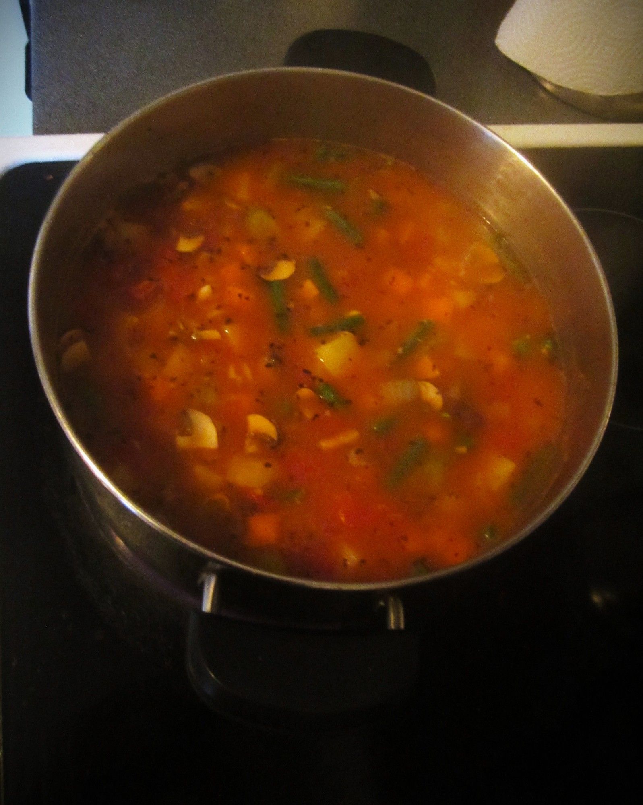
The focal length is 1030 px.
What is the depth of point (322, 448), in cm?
45.0
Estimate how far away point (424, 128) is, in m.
0.499
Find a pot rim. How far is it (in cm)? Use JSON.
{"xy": [234, 562], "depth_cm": 37.0}
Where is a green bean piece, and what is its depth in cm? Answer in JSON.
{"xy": [317, 183], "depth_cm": 51.3}
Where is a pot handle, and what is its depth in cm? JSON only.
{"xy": [297, 668], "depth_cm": 41.2}
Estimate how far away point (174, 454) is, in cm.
44.0
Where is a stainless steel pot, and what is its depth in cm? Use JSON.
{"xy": [379, 132], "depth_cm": 51.3}
